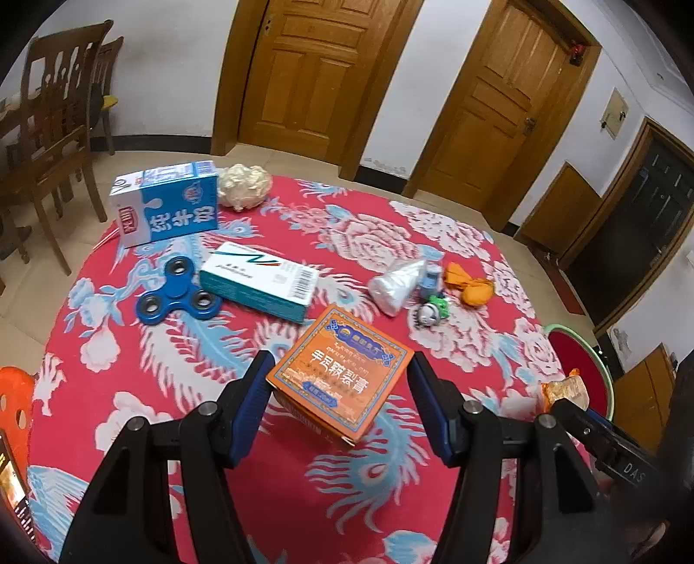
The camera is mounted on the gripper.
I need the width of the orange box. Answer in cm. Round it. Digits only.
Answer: 4
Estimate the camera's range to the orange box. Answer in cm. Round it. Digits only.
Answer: 10
